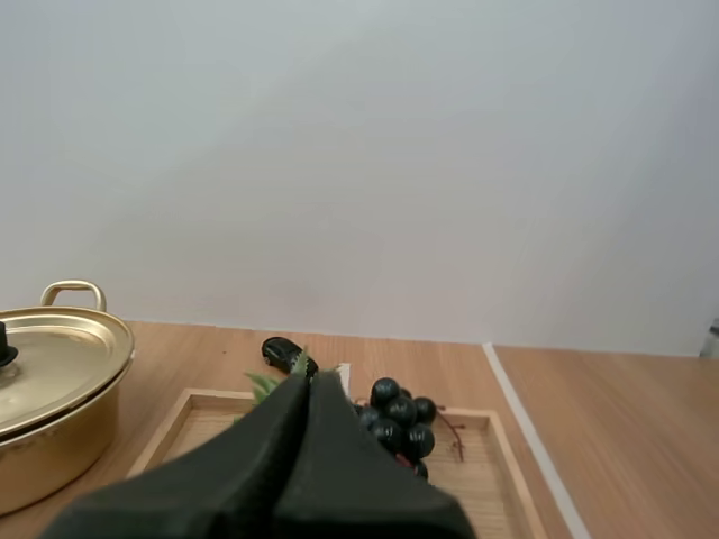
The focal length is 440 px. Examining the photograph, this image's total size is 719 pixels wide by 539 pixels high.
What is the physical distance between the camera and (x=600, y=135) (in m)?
0.424

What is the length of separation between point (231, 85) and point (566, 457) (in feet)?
1.450

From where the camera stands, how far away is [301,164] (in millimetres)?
440

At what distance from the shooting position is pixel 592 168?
43.6 centimetres

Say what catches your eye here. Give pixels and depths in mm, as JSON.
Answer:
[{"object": "grapes", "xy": [399, 412], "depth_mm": 287}, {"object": "tray", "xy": [476, 473], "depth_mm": 318}]

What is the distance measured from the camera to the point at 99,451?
314 millimetres

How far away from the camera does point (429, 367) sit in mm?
461

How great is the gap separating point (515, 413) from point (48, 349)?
0.385 m

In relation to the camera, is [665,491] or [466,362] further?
[466,362]

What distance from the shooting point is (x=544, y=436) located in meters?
0.371

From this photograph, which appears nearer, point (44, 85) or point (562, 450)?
point (562, 450)

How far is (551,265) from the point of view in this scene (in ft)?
1.561

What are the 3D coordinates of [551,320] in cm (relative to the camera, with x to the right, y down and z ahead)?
(21.8, 5.4, 50.1)

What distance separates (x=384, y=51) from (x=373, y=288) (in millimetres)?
239

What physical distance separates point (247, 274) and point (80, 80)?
24.6cm

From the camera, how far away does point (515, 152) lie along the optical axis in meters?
0.431

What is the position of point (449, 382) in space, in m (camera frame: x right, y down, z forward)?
(0.088, 0.109, 0.437)

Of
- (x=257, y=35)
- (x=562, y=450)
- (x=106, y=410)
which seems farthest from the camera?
(x=257, y=35)
